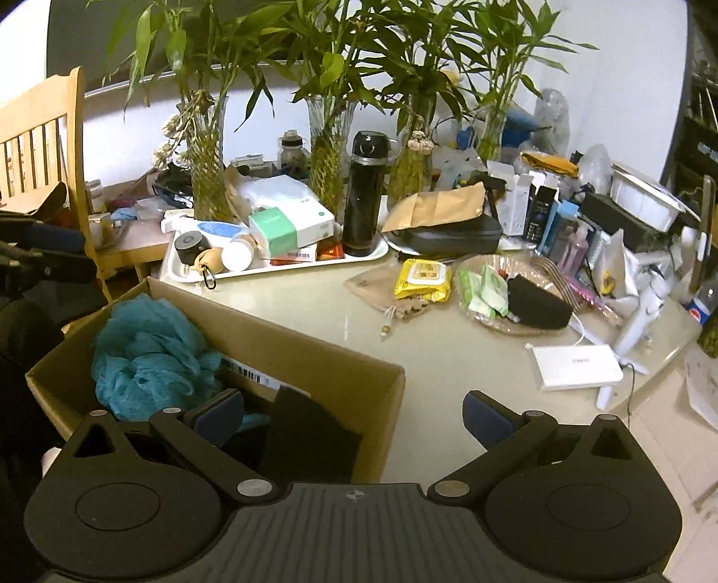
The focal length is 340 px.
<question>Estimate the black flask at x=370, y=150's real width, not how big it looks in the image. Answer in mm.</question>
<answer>Around 60 mm</answer>
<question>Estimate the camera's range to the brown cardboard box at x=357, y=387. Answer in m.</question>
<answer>Around 0.250 m</answer>
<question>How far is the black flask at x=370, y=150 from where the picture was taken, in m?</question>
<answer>Around 0.522 m</answer>
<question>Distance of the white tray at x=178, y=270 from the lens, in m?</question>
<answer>Around 0.565 m</answer>
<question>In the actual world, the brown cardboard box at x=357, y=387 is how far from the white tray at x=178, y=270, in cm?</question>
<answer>Around 47.7 cm</answer>
